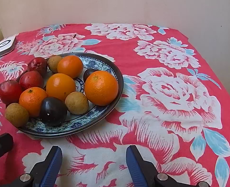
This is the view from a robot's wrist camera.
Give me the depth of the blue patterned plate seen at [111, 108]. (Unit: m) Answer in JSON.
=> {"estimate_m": 0.139}
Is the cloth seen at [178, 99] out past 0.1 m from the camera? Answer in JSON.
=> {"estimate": true}
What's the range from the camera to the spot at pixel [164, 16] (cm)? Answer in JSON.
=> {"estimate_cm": 35.7}
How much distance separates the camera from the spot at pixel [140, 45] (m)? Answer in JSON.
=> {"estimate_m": 0.283}
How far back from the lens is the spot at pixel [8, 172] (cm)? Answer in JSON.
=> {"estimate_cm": 9.8}
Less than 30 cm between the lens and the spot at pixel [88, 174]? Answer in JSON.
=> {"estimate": true}
